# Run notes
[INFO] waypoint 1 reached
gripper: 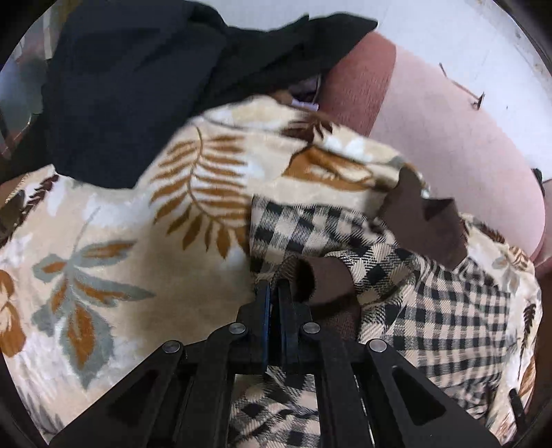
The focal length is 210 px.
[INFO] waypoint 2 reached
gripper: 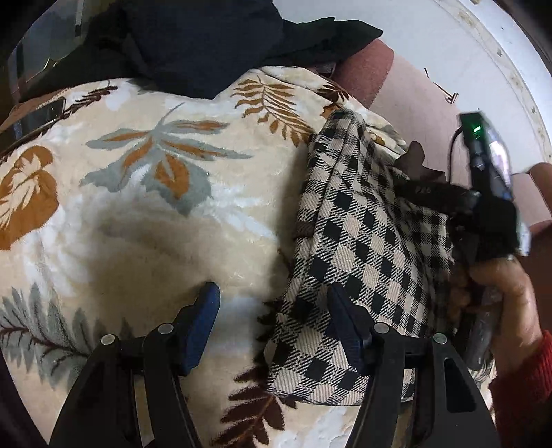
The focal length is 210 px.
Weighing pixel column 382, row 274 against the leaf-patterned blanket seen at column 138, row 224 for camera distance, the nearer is the leaf-patterned blanket seen at column 138, row 224.
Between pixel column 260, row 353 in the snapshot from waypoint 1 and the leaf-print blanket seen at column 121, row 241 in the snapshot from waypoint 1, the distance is 16 cm.
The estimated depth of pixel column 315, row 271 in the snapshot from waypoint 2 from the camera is 13 cm.
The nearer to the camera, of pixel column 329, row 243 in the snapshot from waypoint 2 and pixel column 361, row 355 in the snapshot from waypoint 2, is pixel column 361, row 355 in the snapshot from waypoint 2.
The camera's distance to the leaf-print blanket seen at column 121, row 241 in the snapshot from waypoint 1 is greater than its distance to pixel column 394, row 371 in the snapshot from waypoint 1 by 11 cm.
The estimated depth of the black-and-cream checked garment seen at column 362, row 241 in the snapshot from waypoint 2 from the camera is 15 cm.
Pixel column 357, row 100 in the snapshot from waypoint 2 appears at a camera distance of 34 cm.
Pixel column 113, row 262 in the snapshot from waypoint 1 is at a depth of 14 cm.
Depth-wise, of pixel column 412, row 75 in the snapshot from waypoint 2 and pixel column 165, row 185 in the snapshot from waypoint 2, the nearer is pixel column 165, row 185 in the snapshot from waypoint 2.
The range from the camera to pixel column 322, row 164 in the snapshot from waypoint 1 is 25 cm.
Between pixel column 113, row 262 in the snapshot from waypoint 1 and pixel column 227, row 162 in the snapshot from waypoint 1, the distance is 15 cm.
